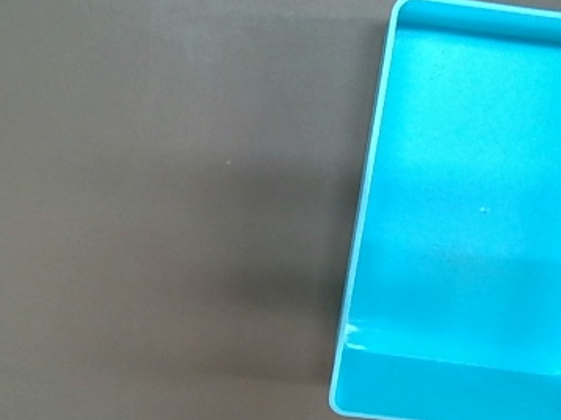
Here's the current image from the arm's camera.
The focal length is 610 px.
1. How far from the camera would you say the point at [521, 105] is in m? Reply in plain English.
The depth is 0.51 meters.
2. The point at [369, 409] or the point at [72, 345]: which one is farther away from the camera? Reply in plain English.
the point at [72, 345]
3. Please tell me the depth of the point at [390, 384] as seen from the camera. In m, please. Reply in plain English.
The point at [390, 384] sits about 0.53 meters away.
